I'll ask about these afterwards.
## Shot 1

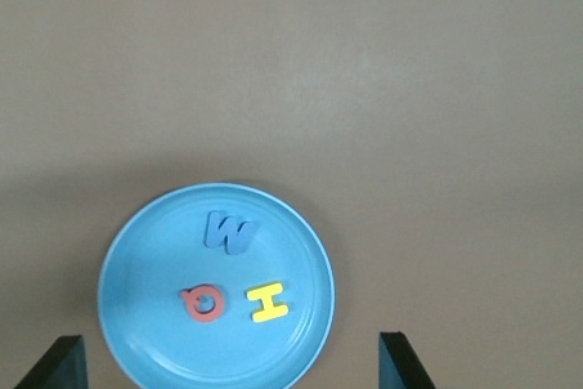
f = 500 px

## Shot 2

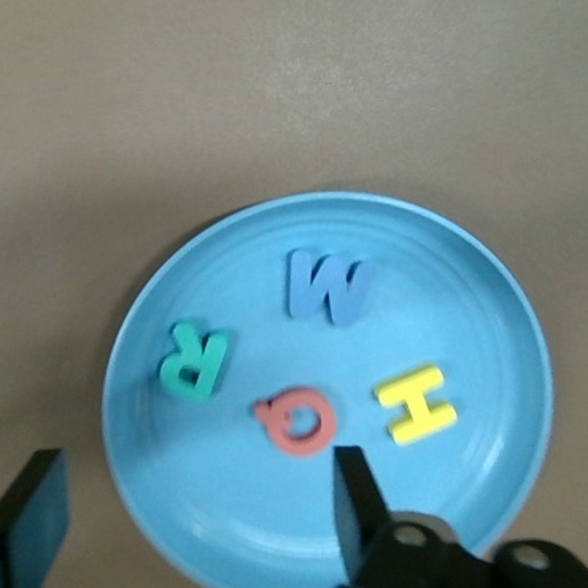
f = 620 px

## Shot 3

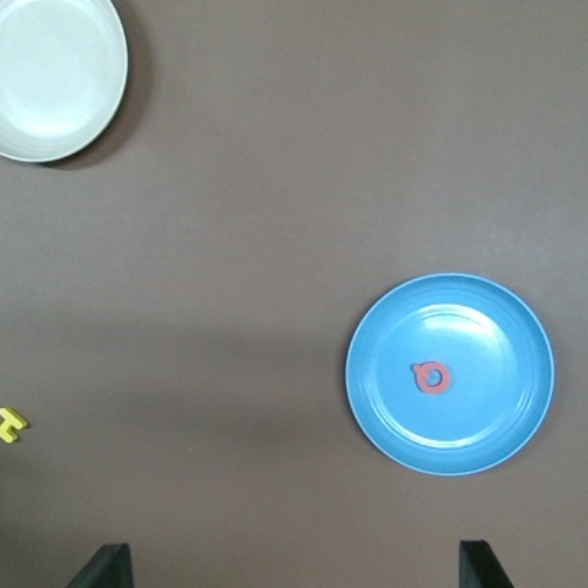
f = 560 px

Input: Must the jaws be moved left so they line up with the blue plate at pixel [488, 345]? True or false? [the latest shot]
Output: False
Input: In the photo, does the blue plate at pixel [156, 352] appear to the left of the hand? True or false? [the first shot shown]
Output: True
